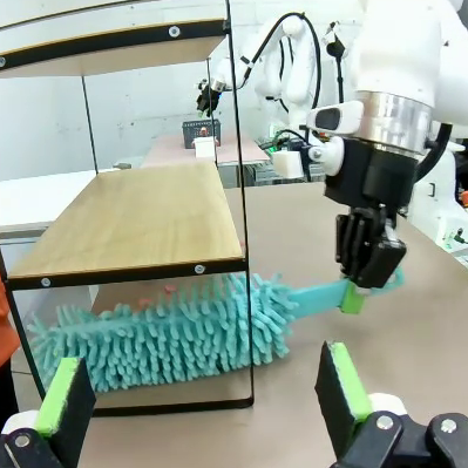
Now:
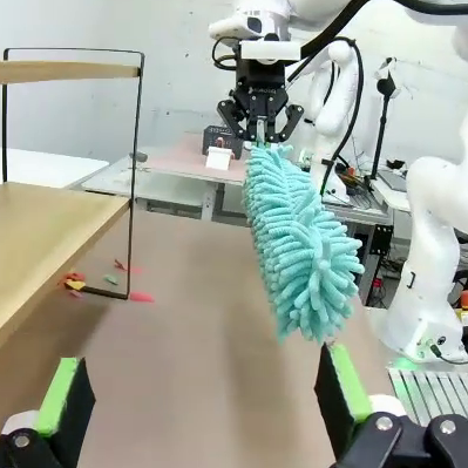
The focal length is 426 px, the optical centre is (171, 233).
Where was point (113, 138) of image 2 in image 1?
[79, 161]
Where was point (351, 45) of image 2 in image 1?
[301, 18]
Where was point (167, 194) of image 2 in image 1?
hidden
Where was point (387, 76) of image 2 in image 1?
[335, 39]
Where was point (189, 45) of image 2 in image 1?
hidden
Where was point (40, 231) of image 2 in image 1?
[175, 186]
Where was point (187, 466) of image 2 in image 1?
[350, 328]
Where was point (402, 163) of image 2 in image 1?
hidden
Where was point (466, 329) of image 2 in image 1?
out of view
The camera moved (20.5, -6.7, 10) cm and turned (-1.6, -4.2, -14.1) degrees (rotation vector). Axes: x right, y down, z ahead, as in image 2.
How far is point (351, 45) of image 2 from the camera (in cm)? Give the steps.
Match in image 1: (301, 18)
Lens distortion: too large to triangulate
Estimated depth ≈ 153.7 cm
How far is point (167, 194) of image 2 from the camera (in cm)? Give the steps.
Match in image 1: hidden, so can't triangulate
Estimated depth ≈ 202.9 cm
